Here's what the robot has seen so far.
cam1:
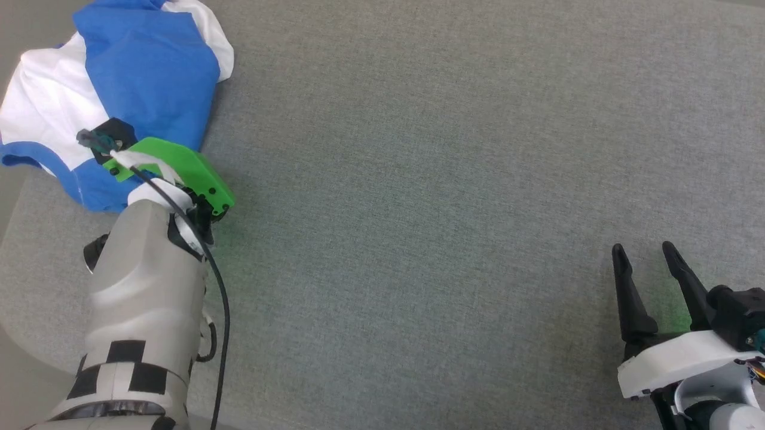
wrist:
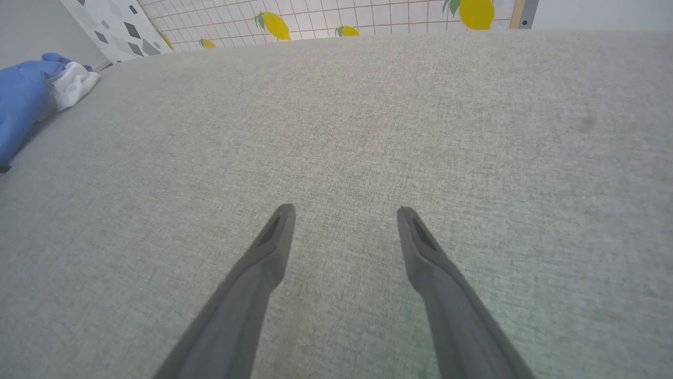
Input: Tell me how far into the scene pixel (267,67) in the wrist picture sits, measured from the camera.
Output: 0.261 m
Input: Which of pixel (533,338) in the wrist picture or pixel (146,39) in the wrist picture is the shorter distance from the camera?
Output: pixel (533,338) in the wrist picture
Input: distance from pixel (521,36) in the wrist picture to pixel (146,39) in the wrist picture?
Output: 1.420 m
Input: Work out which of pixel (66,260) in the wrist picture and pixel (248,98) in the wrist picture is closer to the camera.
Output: pixel (66,260) in the wrist picture
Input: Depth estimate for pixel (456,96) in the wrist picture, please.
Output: 0.167 m
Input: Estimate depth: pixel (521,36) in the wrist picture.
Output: 0.207 m
